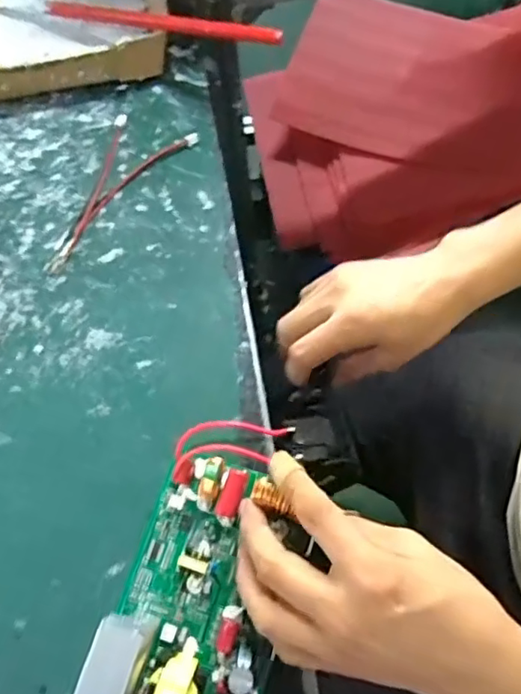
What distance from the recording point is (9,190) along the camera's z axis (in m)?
0.432

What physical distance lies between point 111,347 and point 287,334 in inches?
4.76

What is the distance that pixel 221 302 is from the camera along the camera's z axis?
40.5cm

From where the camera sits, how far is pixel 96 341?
1.294 feet

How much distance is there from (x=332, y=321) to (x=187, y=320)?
102 mm

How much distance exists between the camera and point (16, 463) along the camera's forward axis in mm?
367

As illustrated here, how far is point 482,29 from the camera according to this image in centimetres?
96.9

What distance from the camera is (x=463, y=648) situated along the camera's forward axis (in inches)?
10.80

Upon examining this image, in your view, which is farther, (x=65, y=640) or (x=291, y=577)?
(x=65, y=640)

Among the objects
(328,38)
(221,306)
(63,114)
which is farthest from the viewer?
(328,38)

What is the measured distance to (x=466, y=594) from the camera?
283 millimetres

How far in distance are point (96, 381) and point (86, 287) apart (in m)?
0.070

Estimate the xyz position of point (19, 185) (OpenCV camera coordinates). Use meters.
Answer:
(-0.182, -0.122, 0.433)

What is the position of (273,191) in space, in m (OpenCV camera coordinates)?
(0.022, -0.263, 0.976)

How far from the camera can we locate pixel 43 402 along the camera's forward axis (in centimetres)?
38.1

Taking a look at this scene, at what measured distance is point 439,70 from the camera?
0.984 m

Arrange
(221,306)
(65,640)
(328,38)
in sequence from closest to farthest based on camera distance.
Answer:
(65,640), (221,306), (328,38)

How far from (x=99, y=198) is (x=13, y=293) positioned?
0.312 feet

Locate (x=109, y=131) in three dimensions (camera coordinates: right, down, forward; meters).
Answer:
(-0.118, -0.168, 0.448)

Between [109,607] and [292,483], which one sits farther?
[109,607]

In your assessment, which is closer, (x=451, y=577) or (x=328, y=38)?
(x=451, y=577)

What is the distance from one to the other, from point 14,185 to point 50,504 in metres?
0.239

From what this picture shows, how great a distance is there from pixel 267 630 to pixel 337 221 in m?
0.671
